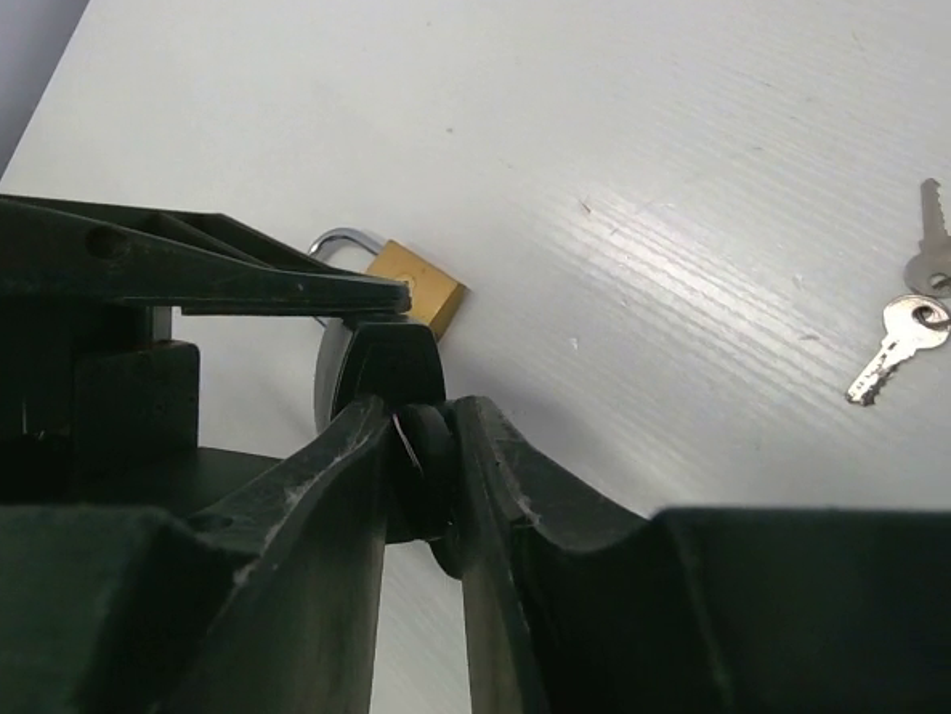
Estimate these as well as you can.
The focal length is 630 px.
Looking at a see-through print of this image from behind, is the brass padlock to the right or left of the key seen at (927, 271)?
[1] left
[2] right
[2] right
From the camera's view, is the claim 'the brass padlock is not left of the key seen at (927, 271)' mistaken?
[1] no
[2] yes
[2] yes
